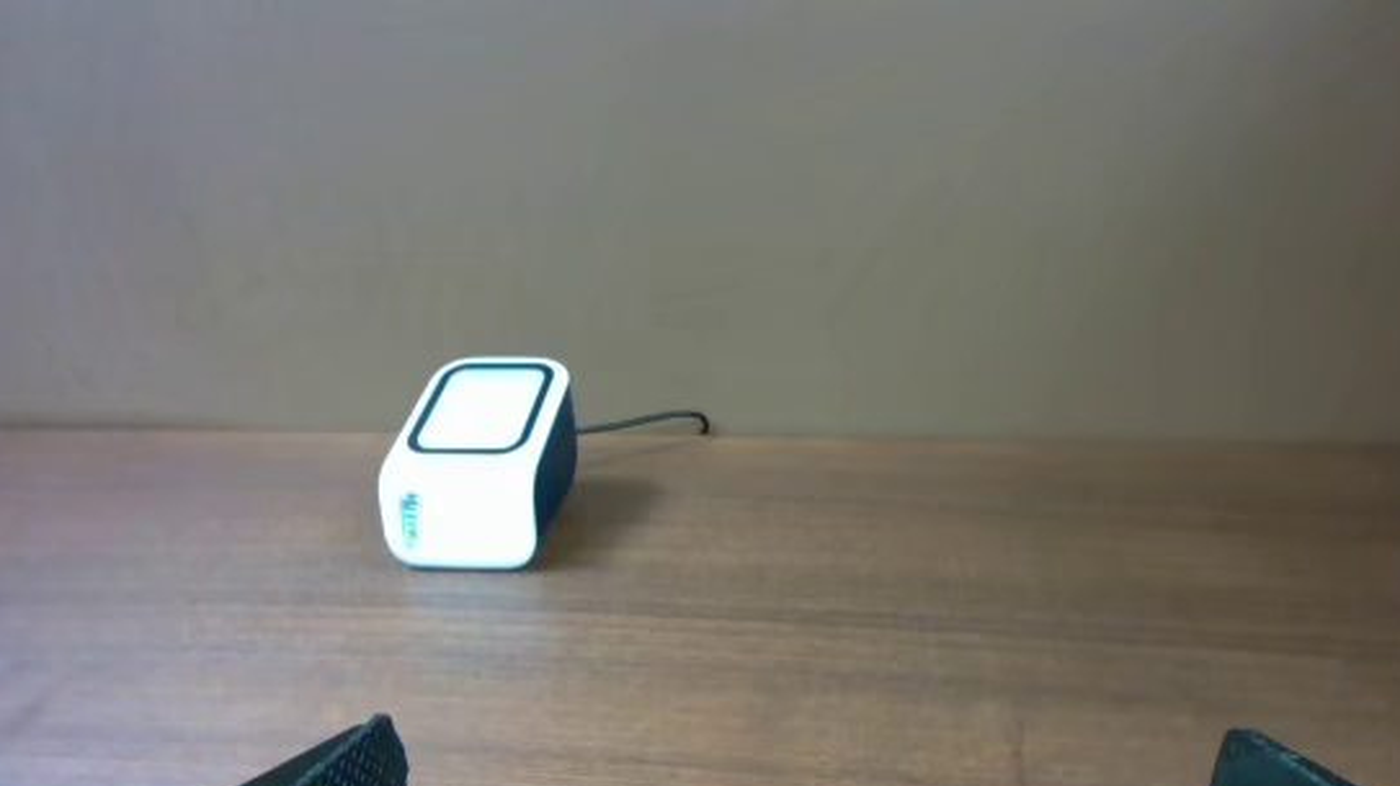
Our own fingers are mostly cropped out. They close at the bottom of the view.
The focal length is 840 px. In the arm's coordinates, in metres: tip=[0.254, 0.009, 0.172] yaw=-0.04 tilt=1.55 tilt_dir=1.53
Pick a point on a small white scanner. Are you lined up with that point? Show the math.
Small white scanner: pixel (480, 462)
Going straight down, the gripper lands: below the image
Gap right in the image ≈ -0.185 m
Gap up in the image ≈ 0.349 m
Image right, in the arm's axes = (cos(yaw), sin(yaw)) = (cos(-0.04), sin(-0.04)) = (0.999, -0.040)
Image up, in the arm's axes = (-sin(yaw), cos(yaw)) = (0.040, 0.999)
Move = gap right × image right + gap up × image up = -0.185 × (0.999, -0.040) + 0.349 × (0.040, 0.999) = (-0.171, 0.356) m
Target = tip + move = (0.254, 0.009) + (-0.171, 0.356) = (0.083, 0.365) m
Distance to move = √((-0.171)² + 0.356²) = 0.395 m
Lined up (within 0.02 m)? 0.395 ≥ 0.02, so no
